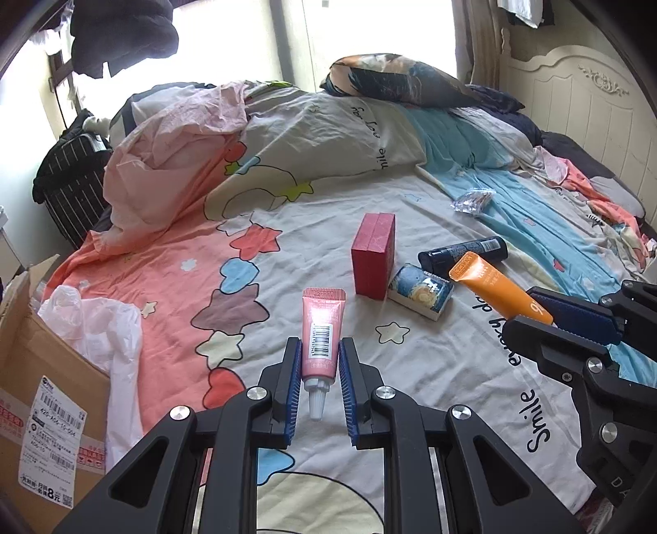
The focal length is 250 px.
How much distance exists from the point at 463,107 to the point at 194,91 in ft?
2.302

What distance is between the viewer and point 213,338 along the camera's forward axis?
0.261 metres

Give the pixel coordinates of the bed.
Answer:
(472, 410)

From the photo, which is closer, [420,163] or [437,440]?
[437,440]

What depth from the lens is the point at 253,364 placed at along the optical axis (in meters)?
0.237

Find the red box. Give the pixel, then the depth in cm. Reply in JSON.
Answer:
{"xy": [374, 259], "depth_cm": 23.5}

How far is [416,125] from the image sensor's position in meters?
0.454

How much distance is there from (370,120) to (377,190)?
0.620ft

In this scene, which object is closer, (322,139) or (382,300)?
(382,300)

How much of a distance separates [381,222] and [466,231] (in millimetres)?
170

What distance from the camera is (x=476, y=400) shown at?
0.180 m

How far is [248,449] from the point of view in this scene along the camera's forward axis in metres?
0.054

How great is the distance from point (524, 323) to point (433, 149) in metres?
0.525

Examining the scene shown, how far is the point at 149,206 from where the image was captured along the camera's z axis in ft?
1.265

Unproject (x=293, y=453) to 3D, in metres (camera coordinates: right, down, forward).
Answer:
(-0.021, 0.145, 0.178)

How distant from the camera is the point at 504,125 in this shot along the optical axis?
47.6 centimetres

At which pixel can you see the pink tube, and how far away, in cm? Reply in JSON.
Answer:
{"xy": [322, 333], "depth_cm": 12.0}

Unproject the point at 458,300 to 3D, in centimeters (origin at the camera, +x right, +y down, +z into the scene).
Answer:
(15.7, 2.1, 25.4)

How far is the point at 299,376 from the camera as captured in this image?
3.99 inches

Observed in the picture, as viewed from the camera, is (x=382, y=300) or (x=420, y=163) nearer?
(x=382, y=300)
